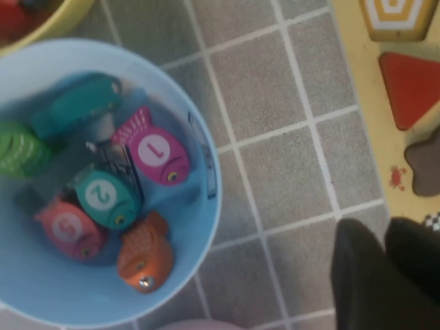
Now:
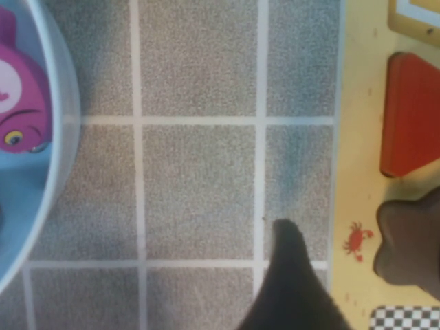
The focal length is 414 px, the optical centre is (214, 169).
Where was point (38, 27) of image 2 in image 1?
[193, 110]
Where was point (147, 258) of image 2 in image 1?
[264, 230]
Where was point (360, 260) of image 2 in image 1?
[403, 189]
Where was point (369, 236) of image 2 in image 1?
[404, 172]
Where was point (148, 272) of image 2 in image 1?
[267, 239]
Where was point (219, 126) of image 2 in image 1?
[286, 133]
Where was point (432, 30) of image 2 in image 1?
[399, 32]
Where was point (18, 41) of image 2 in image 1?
[154, 121]
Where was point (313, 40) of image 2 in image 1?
[327, 63]
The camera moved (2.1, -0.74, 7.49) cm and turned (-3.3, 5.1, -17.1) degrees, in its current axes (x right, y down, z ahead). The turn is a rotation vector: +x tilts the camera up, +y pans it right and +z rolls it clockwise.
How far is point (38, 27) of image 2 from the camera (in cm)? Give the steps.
In image 1: (193, 110)
Lens distortion: small
With the camera's turn undone = (193, 110) rotated by (3.3, -5.1, 17.1) degrees = (178, 76)
Parallax in x = 178 - 38 = 140 px
Pixels from centre = 178 - 214 = -36 px
Depth = (focal length × move right - pixels from centre × move ahead) / parallax = (414 × 2.1 - (-36) × 7.49) / 140 = (869.4 - (-269.64)) / 140 = 1139.04 / 140 = 8.1 cm
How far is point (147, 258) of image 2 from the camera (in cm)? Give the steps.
In image 1: (264, 230)
Lens distortion: small
With the camera's turn undone = (264, 230) rotated by (3.3, -5.1, 17.1) degrees = (211, 212)
Parallax in x = 211 - 147 = 64 px
Pixels from centre = 211 - 214 = -3 px
Depth = (focal length × move right - pixels from centre × move ahead) / parallax = (414 × 2.1 - (-3) × 7.49) / 64 = (869.4 - (-22.47)) / 64 = 891.87 / 64 = 13.9 cm
